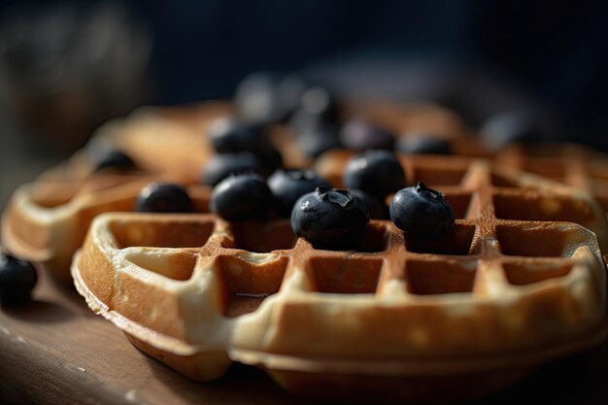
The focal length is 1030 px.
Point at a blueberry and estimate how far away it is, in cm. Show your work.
Position in the image: (330, 219)
Opposite edges: (291, 212), (366, 225)
Size in the image = sqrt((366 - 291)**2 + (225 - 212)**2) = 76 px
True size ~ 1.6 cm
Depth = focal length * true size / size in the image = 1030 * 1.6 / 76 = 21.7 cm
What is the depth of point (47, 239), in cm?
25.9
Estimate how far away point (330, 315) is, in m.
0.195
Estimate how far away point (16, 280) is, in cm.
24.9
